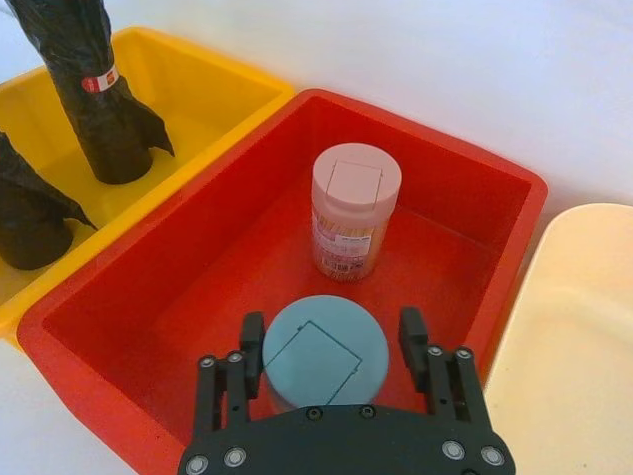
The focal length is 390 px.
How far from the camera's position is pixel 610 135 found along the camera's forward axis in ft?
0.716

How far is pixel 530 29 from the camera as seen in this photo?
207 millimetres

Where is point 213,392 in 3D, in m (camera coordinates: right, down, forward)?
(-0.034, 0.051, 0.128)

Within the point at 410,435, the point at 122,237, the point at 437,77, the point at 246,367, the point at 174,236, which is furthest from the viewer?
the point at 437,77

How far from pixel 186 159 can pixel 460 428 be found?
0.300m

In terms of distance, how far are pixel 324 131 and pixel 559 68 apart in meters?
0.154

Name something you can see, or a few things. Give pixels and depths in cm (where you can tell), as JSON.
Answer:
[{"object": "red-and-white label band", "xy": [98, 84]}, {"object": "blue-lidded jar", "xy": [320, 368], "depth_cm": 15.3}, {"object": "pink jar", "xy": [355, 207], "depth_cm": 20.6}, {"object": "red bin", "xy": [450, 172], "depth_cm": 26.4}]

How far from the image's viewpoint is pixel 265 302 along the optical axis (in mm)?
255

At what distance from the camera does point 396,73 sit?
0.264 metres

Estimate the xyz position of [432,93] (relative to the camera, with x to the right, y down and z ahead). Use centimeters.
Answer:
(7.7, -9.5, 25.9)

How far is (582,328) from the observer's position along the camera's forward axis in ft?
0.829

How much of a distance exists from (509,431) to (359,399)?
124 mm

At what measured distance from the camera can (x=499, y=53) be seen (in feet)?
0.731

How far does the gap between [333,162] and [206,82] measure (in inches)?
6.69

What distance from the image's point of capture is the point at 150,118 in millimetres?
298

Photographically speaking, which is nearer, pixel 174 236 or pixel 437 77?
pixel 174 236

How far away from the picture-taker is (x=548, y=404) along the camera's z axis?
0.226m

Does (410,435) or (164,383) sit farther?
(164,383)
